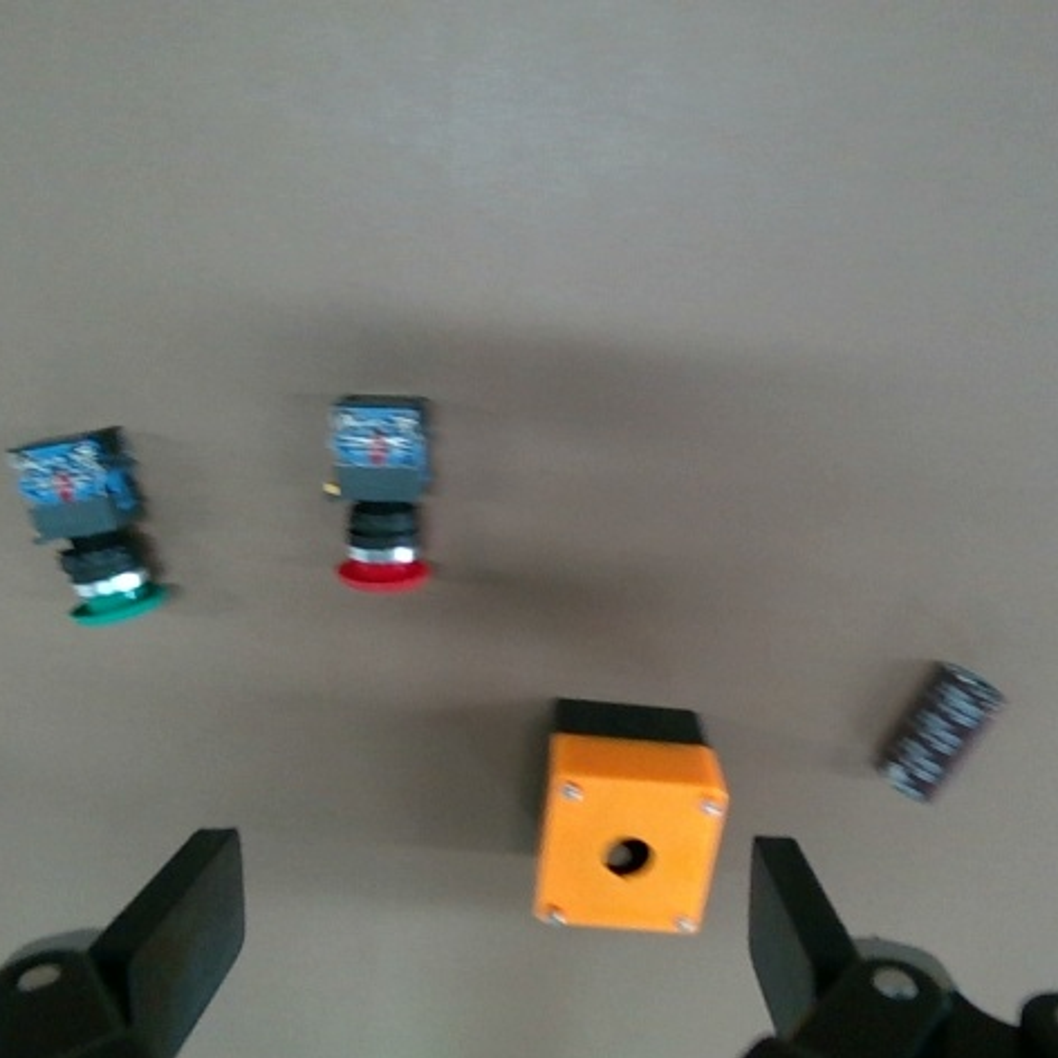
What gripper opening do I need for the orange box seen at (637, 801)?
7.5 cm
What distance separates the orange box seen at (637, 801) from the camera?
36.2 cm
